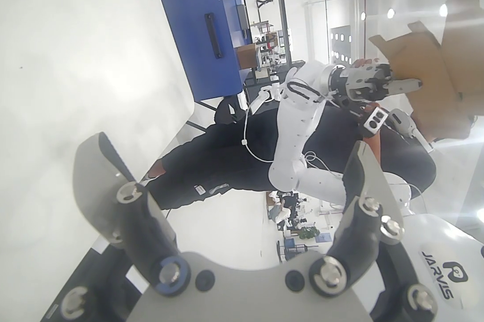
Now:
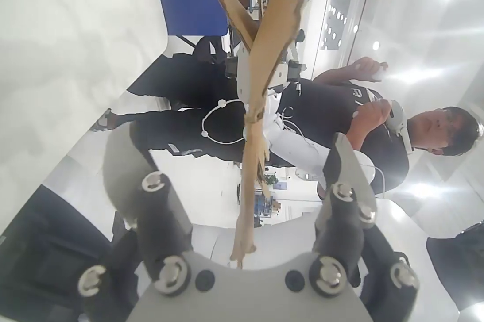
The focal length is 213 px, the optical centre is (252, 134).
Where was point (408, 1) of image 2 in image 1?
[406, 30]
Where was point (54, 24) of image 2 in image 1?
[112, 101]
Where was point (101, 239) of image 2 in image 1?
hidden
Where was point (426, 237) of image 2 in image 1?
[480, 246]
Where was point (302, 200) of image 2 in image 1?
hidden
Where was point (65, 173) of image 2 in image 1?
hidden
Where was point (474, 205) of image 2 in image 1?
out of view
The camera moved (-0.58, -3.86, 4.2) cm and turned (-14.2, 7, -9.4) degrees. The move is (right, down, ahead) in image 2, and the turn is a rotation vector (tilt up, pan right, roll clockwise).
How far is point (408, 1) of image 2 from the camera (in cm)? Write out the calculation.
Same point in image 1: (406, 30)
Lens distortion: too large to triangulate
Depth by eye ≈ 467.0 cm
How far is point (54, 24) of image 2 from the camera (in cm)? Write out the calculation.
Same point in image 1: (112, 101)
Lens distortion: too large to triangulate
Depth by eye ≈ 25.3 cm
